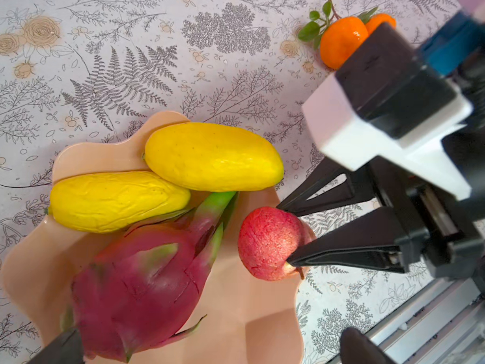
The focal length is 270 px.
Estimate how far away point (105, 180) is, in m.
0.223
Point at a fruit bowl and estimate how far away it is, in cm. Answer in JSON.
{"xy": [243, 350], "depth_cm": 24.0}
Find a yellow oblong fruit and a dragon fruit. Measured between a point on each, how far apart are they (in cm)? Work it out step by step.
Yellow oblong fruit: pixel (102, 202), depth ≈ 21.5 cm
Dragon fruit: pixel (136, 291), depth ≈ 18.1 cm
Offset in the image plane ≈ 6.6 cm
Depth offset = 21.5 - 18.1 = 3.4 cm
Distance = √(offset in the image plane² + depth offset²) = √(6.6² + 3.4²) = 7.4 cm
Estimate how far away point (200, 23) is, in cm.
36.6
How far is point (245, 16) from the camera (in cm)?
38.5
